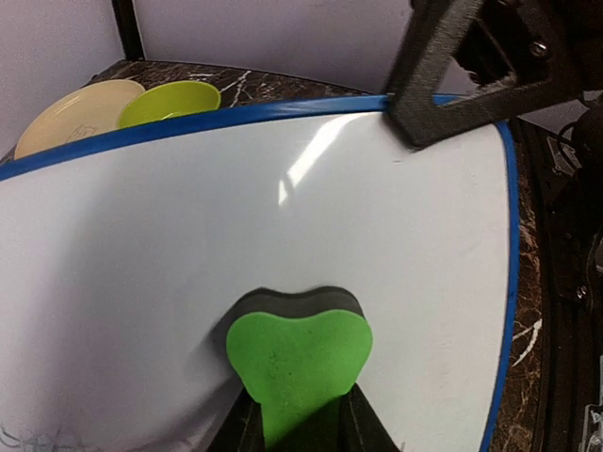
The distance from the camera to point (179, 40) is 53 cm.
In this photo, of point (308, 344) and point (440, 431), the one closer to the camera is point (308, 344).
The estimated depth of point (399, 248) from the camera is 10 cm.
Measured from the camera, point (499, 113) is 9 cm away.
